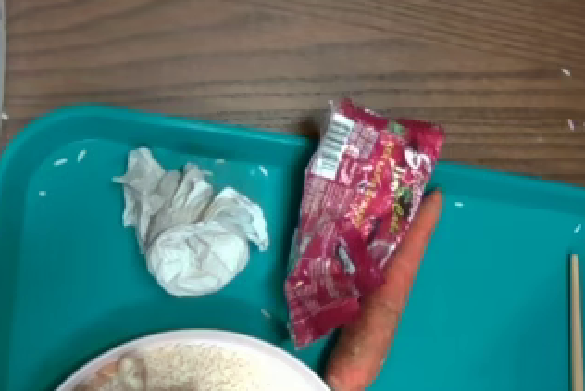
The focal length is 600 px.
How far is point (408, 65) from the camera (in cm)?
35.5
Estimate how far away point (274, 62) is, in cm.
33.4
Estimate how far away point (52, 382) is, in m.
0.311
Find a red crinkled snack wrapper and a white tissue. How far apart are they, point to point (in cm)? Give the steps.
Red crinkled snack wrapper: at (373, 162), depth ≈ 31.7 cm
White tissue: at (197, 227), depth ≈ 29.7 cm
Gap across the image ≈ 9.6 cm
Depth gap = 31.7 − 29.7 = 2.0 cm
Distance = √(gap across the image² + depth gap²) = √(9.6² + 2.0²) = 9.8 cm
